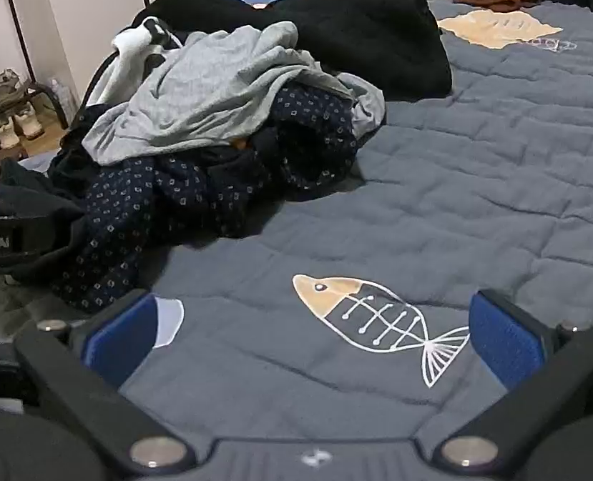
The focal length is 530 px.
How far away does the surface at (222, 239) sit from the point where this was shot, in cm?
Close to 46.3 centimetres.

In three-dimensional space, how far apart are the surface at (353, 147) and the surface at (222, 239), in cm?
Close to 14.2 centimetres.

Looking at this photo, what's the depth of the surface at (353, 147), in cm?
The surface at (353, 147) sits about 46.7 centimetres away.

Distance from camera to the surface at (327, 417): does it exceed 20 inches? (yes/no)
No.

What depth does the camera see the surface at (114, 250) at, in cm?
Maybe 40.5 centimetres.

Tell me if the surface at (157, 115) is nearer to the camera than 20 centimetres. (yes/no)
No.

